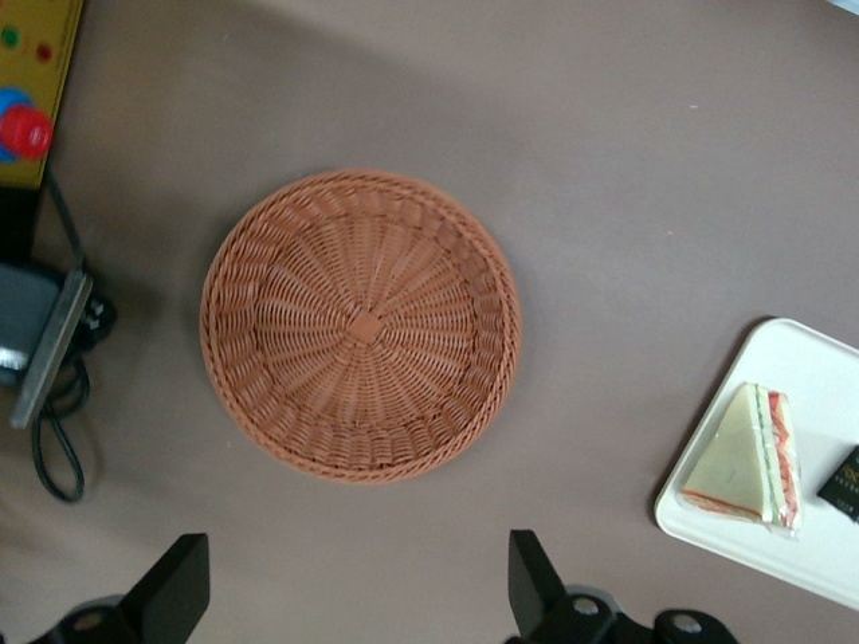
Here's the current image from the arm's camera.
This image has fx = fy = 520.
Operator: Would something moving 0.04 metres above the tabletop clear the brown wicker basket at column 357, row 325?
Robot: nope
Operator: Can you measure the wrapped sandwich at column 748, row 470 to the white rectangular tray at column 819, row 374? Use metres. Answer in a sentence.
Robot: The white rectangular tray at column 819, row 374 lies at a distance from the wrapped sandwich at column 748, row 470 of about 0.150 metres.
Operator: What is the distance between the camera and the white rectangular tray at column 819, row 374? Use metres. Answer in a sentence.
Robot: In this image, the depth of the white rectangular tray at column 819, row 374 is roughly 0.556 metres.
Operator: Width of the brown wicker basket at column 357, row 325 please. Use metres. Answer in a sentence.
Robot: The brown wicker basket at column 357, row 325 is approximately 0.290 metres in width.
